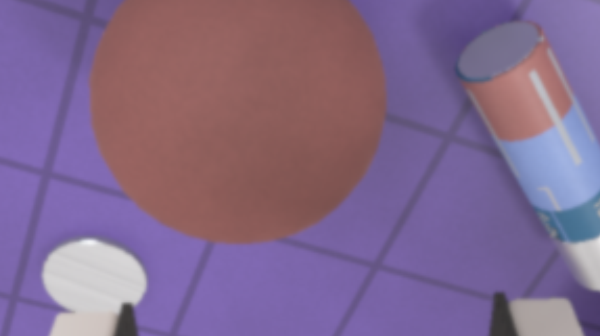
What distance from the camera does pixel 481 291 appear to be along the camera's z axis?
0.161 metres

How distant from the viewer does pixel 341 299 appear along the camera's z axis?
0.529 ft

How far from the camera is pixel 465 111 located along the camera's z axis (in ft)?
0.450

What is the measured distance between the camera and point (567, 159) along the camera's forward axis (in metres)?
0.126

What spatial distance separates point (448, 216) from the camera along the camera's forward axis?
5.90 inches

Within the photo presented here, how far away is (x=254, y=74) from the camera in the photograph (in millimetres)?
93

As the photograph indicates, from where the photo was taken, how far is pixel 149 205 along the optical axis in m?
0.103

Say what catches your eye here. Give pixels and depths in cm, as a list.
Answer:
- coin (95, 274): 15.4 cm
- ball (237, 97): 9.2 cm
- battery (552, 153): 12.5 cm

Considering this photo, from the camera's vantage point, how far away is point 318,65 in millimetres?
95
